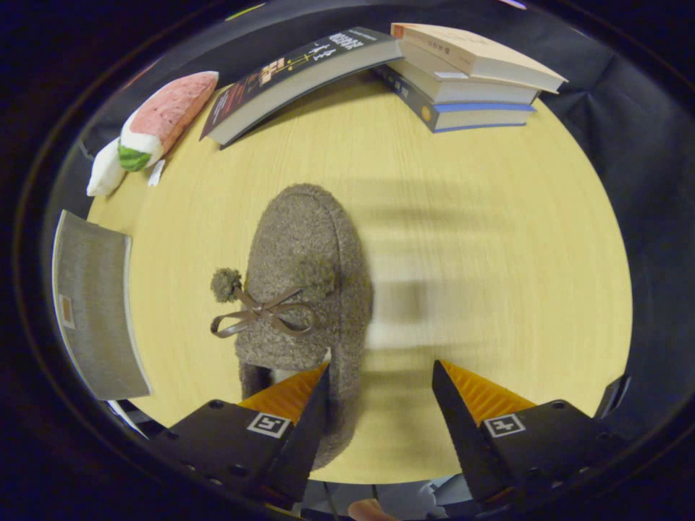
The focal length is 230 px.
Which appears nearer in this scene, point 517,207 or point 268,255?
point 268,255

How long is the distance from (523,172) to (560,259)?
4.64 inches

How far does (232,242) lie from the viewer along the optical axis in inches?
8.15

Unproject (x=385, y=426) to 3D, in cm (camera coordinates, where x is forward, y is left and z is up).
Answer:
(14.8, -2.3, -16.3)

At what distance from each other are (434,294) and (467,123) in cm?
22.9

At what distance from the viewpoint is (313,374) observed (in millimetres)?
119

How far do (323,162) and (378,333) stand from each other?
18.7 cm

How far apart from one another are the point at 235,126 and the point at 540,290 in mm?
389

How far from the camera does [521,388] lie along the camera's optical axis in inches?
5.17

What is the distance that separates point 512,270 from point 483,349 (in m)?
0.080

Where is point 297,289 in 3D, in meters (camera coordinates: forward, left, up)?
(0.125, 0.027, -0.018)

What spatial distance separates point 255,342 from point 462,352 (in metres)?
0.149

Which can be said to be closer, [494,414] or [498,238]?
[494,414]

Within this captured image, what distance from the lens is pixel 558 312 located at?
14.2 centimetres

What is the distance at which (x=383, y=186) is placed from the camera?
197 millimetres

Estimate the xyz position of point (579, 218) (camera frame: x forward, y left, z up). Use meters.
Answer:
(0.161, -0.258, 0.059)

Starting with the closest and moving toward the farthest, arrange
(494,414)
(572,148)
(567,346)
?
(494,414), (567,346), (572,148)

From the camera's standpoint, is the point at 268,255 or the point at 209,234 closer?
the point at 268,255

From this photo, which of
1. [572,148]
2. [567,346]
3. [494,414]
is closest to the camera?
[494,414]

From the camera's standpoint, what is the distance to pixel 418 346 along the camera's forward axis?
0.523 feet

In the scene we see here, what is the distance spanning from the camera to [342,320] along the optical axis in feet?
0.426

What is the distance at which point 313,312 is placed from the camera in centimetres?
12.1

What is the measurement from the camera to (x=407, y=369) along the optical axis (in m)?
0.157
